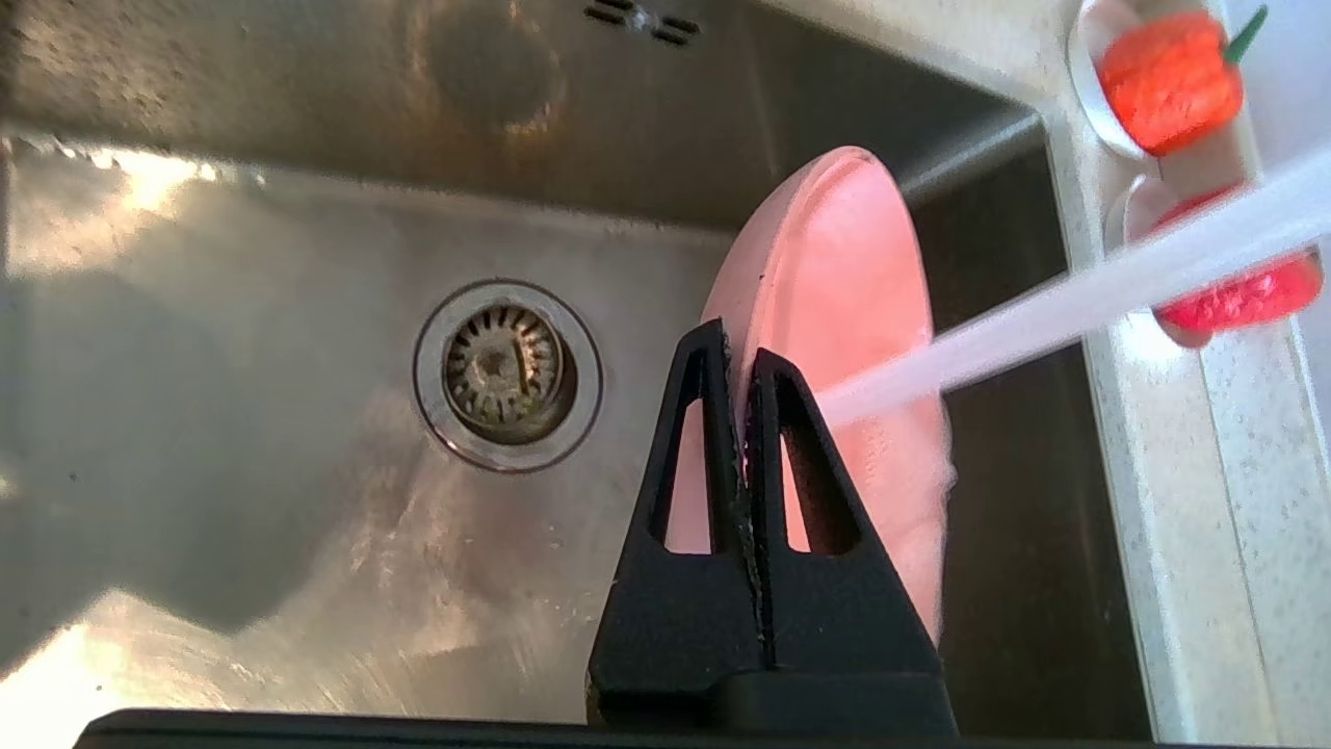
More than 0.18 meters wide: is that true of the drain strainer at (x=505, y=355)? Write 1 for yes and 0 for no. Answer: 0
